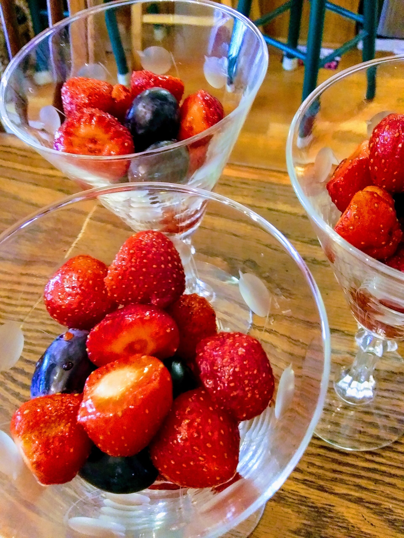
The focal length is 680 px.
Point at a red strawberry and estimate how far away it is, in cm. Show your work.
Position in the image: (196, 443)
Edges: (195, 389), (197, 486)
Size in pixels = sqrt((197 - 195)^2 + (486 - 389)^2) = 97 px
Real size: about 2.7 cm
Depth = focal length * real size / size in pixels = 680 * 2.7 / 97 = 18.9 cm
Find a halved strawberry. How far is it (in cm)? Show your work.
Position in the image: (125, 404)
Edges: (98, 447), (154, 358)
Size in pixels = sqrt((154 - 98)^2 + (447 - 358)^2) = 105 px
Real size: about 3.0 cm
Depth = focal length * real size / size in pixels = 680 * 3.0 / 105 = 19.4 cm
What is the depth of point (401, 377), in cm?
26.5
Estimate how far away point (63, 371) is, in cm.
20.7
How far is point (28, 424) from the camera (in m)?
0.19
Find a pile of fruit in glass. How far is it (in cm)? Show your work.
Position in the image: (138, 379)
Edges: (129, 237), (146, 487)
Size in pixels = sqrt((146 - 129)^2 + (487 - 237)^2) = 251 px
Real size: about 7.4 cm
Depth = focal length * real size / size in pixels = 680 * 7.4 / 251 = 20.0 cm
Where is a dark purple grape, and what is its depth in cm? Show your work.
Position in the image: (119, 472)
Edges: (80, 470), (158, 473)
Size in pixels = sqrt((158 - 80)^2 + (473 - 470)^2) = 78 px
Real size: about 2.2 cm
Depth = focal length * real size / size in pixels = 680 * 2.2 / 78 = 19.2 cm
